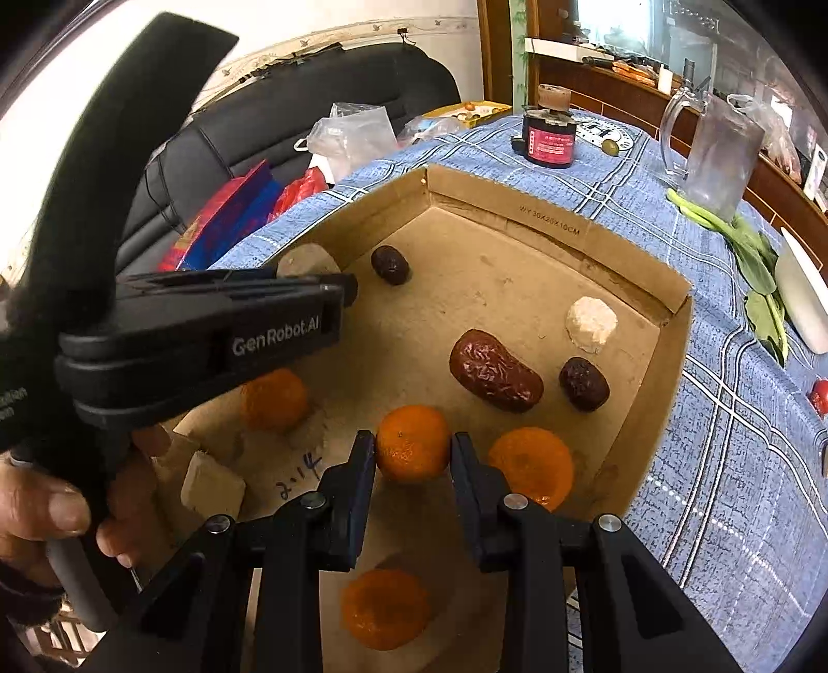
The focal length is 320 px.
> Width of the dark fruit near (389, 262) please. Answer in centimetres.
1.9 centimetres, roughly.
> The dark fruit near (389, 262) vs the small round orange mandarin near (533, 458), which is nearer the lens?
The small round orange mandarin is closer to the camera.
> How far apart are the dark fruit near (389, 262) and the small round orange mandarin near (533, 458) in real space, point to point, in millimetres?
I'd say 132 millimetres.
